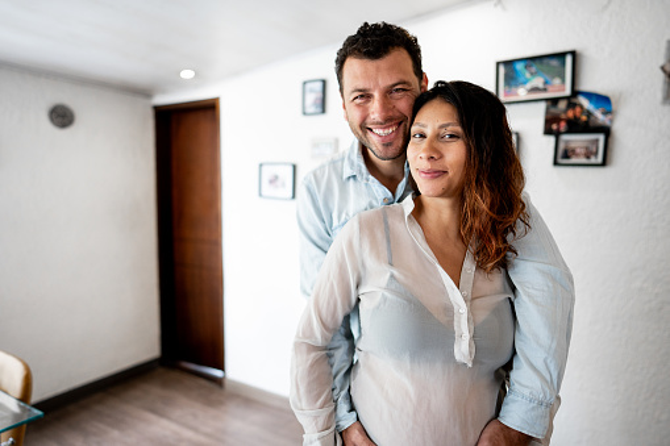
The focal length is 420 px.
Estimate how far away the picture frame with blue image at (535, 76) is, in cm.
193.7
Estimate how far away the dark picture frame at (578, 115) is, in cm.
186.4
